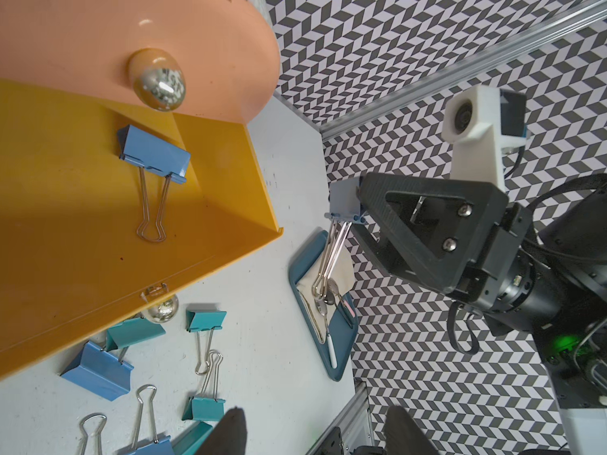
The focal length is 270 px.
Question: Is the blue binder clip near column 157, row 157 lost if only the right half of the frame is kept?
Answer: yes

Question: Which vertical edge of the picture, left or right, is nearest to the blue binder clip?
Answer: left

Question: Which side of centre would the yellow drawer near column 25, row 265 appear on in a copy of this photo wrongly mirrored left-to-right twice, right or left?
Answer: left

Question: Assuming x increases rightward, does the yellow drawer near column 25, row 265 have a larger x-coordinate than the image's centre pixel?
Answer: no

